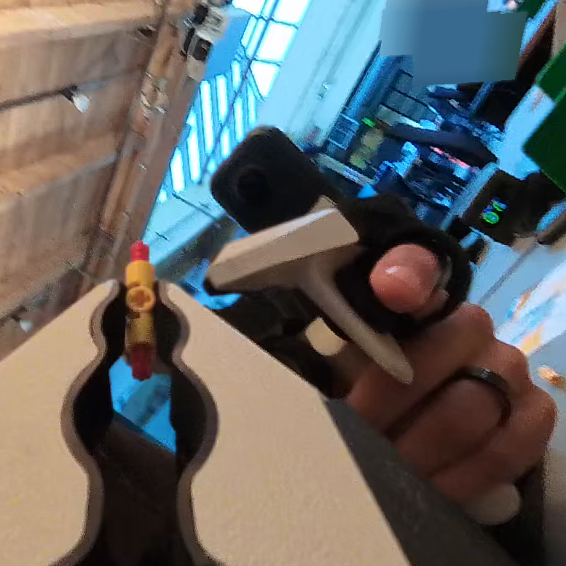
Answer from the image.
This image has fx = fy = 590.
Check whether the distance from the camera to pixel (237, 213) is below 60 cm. Yes
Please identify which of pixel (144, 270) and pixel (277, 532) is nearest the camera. pixel (277, 532)
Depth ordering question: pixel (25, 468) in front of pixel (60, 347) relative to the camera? Yes
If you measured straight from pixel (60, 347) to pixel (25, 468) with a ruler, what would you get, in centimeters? 3.0
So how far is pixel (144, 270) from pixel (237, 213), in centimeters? 16.7
